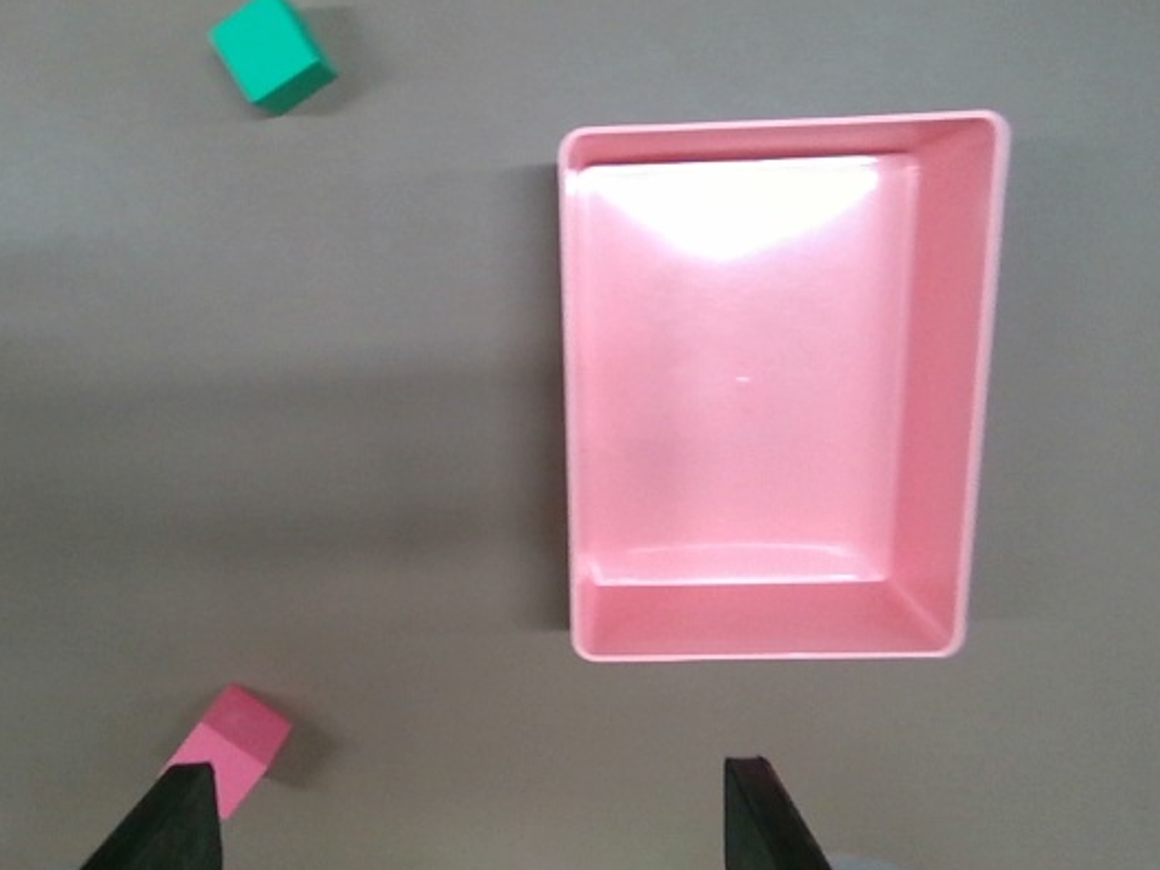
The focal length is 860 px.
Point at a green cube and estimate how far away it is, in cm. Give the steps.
Pixel: (269, 54)
Edge pixels: (233, 78), (306, 32)
Span in pixels = sqrt((306 - 233)^2 + (78 - 32)^2) = 86 px
Actual span: about 5.3 cm
Distance = focal length * actual span / span in pixels = 860 * 5.3 / 86 = 53.0 cm
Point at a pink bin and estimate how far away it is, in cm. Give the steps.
Pixel: (781, 282)
Edge pixels: (783, 123), (798, 656)
Span in pixels = sqrt((798 - 783)^2 + (656 - 123)^2) = 533 px
Actual span: about 32.7 cm
Distance = focal length * actual span / span in pixels = 860 * 32.7 / 533 = 52.8 cm
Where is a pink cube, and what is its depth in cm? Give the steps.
Pixel: (240, 733)
Edge pixels: (196, 725), (263, 776)
Span in pixels = sqrt((263 - 196)^2 + (776 - 725)^2) = 84 px
Actual span: about 6.3 cm
Distance = focal length * actual span / span in pixels = 860 * 6.3 / 84 = 64.5 cm
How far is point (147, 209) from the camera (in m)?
0.59
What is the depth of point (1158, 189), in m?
0.55
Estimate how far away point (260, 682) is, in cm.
68.0
